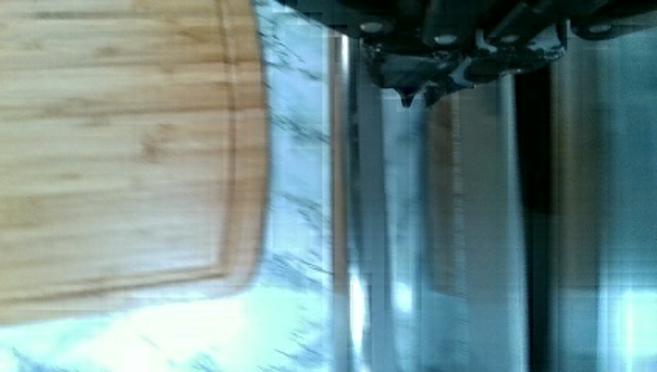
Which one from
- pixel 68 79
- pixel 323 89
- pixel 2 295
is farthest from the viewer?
pixel 323 89

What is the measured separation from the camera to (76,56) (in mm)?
329

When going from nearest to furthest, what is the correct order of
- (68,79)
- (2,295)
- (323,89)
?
(2,295) → (68,79) → (323,89)

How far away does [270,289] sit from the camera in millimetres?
346

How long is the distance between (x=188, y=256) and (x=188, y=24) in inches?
6.56

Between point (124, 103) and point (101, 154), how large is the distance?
3.9 cm

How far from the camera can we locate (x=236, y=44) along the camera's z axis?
1.153ft

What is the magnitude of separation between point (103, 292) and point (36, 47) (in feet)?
0.563

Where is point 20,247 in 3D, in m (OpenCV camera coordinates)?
(-0.200, 0.042, 0.304)

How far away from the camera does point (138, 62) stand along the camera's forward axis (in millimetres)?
336

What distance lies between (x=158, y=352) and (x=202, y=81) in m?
0.190

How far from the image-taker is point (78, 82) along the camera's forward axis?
1.070ft

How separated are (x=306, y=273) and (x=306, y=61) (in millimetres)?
165

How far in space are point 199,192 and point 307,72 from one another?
12.7 cm

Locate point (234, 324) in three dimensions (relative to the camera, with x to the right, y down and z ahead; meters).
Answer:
(-0.071, 0.101, 0.339)

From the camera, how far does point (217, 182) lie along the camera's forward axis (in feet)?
1.095

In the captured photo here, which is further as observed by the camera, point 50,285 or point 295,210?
point 295,210

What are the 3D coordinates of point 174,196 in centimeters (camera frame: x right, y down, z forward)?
(-11.0, 1.0, 32.6)

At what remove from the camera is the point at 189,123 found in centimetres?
33.6

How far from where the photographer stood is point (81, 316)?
0.999ft

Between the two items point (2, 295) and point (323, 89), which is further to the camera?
point (323, 89)

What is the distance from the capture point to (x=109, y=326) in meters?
0.323
